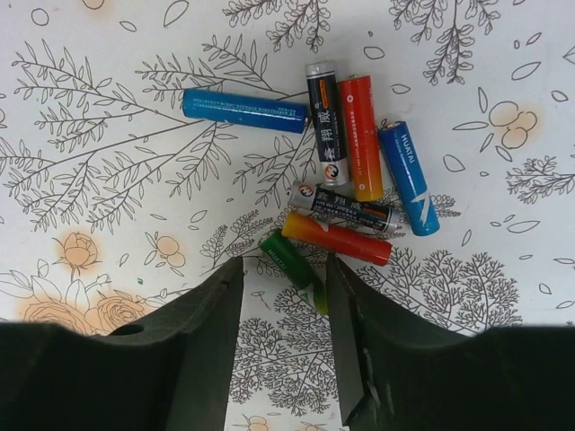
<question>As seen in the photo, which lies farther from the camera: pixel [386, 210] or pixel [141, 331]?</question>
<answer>pixel [386, 210]</answer>
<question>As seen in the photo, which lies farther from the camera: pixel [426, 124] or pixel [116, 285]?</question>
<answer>pixel [116, 285]</answer>
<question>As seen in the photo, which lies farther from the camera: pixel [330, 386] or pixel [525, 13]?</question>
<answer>pixel [330, 386]</answer>
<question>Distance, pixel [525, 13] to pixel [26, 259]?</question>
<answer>22.6 cm</answer>
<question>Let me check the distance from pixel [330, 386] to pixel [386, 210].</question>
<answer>10.2 cm</answer>
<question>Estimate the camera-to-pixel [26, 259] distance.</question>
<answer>17.0 cm</answer>
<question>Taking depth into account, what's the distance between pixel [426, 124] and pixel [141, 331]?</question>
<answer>11.1 cm</answer>
